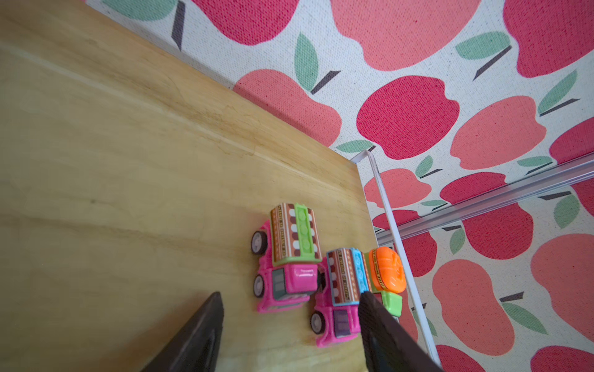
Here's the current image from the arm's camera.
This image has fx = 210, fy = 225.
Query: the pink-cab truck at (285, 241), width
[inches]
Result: 1.3 in.
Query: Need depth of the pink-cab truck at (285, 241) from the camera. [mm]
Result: 106 mm.
